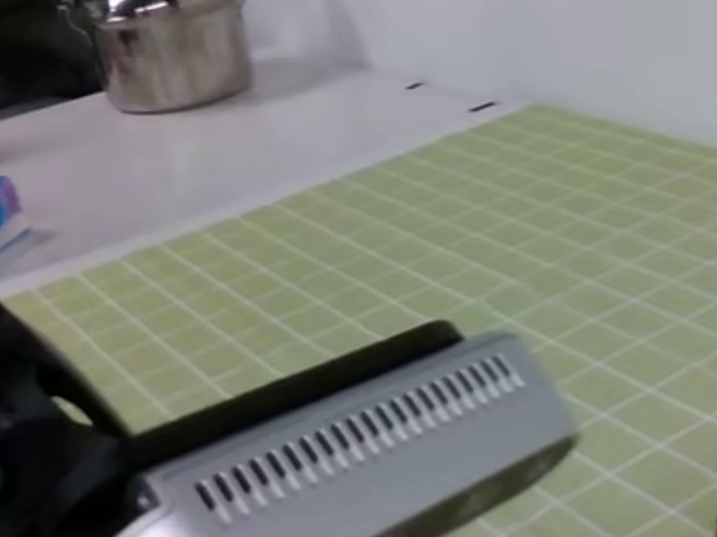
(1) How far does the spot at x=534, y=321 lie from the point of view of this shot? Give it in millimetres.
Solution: approximately 796 mm
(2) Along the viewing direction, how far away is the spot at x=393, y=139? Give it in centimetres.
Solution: approximately 124.3 cm
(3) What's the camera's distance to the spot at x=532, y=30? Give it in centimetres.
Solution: approximately 123.2 cm
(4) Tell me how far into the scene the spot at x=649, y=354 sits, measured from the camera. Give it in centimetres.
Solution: approximately 72.9 cm
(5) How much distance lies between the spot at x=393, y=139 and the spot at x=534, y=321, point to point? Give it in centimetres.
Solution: approximately 48.8 cm
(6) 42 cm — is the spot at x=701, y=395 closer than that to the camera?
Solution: no
